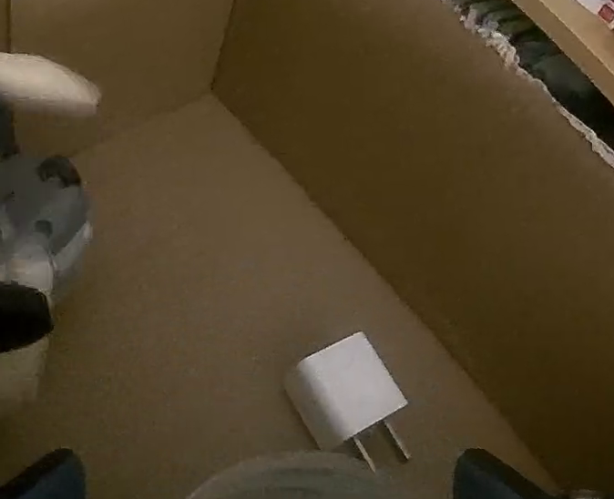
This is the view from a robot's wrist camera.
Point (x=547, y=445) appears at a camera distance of 226 mm.
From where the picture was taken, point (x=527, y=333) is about 213 mm away.
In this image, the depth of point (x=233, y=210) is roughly 261 mm.
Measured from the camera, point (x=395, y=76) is 206 mm away.
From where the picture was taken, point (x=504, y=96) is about 180 mm away.
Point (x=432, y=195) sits 219 mm from the camera.
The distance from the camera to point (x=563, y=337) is 200 mm.
